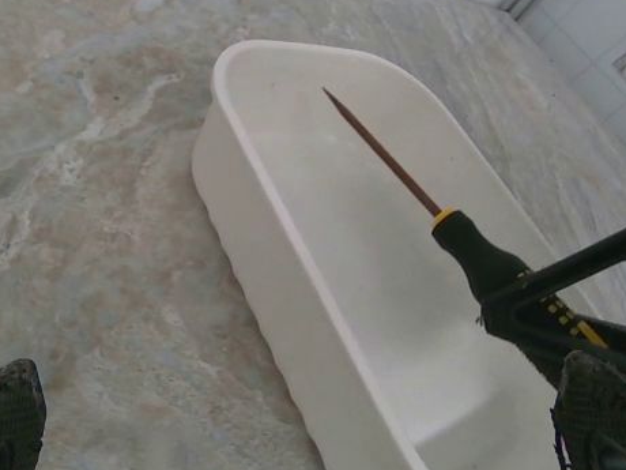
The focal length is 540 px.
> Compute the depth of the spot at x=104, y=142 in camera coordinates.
~26.6 cm
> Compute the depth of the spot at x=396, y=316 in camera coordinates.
~29.7 cm
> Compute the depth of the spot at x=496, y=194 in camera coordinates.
~30.9 cm
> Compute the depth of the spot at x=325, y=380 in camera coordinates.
~20.3 cm
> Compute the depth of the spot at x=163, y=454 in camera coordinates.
~19.9 cm
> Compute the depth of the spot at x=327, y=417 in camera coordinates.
~21.0 cm
